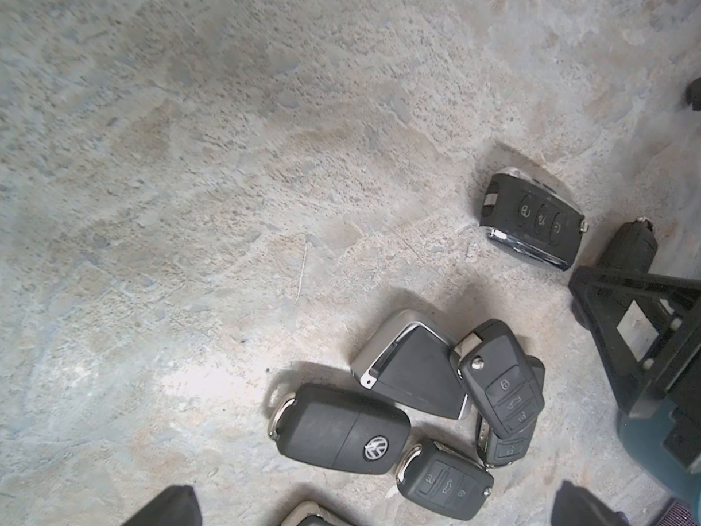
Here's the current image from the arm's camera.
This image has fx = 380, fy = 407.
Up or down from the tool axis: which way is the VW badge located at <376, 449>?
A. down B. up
A.
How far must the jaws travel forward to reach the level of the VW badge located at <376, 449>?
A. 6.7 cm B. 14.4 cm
A.
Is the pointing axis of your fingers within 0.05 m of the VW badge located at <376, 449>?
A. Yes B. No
B.
